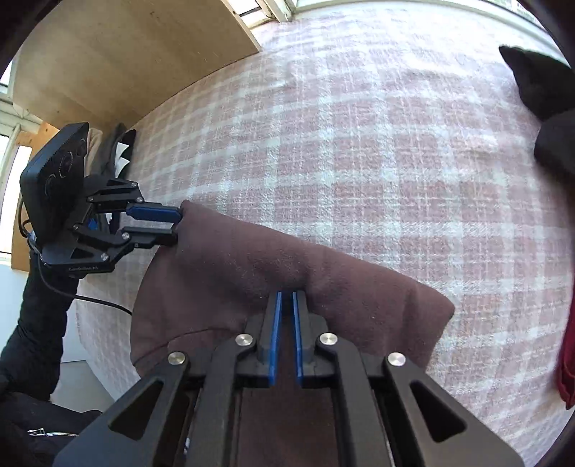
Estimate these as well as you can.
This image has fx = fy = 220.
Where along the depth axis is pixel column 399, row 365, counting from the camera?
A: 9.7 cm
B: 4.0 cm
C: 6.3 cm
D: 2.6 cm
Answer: C
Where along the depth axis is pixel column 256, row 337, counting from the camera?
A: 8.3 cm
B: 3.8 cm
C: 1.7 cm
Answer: A
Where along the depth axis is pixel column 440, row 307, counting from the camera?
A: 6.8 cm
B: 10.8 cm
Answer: B
